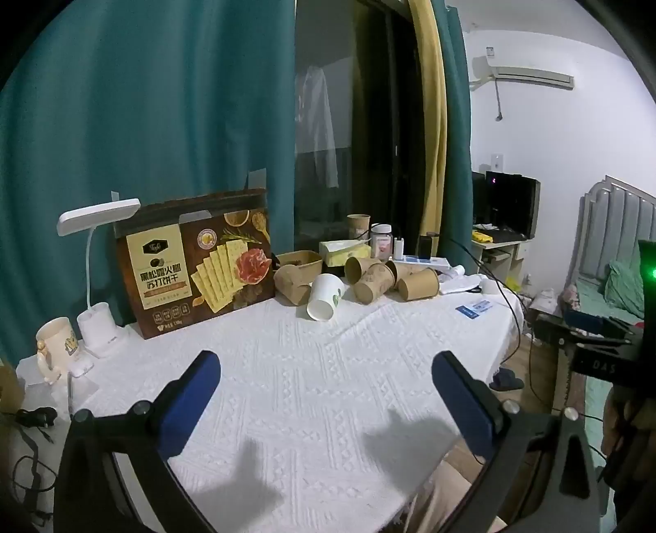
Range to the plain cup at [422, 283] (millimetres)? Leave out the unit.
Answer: 550
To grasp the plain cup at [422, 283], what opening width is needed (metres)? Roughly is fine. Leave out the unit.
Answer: 0.06
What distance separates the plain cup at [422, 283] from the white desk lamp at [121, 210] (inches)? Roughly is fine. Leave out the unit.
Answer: 24
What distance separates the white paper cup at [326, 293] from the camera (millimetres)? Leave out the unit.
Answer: 501
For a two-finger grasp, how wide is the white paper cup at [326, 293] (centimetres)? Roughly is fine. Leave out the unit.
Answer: 6
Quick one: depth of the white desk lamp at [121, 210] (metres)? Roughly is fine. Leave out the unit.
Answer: 0.29
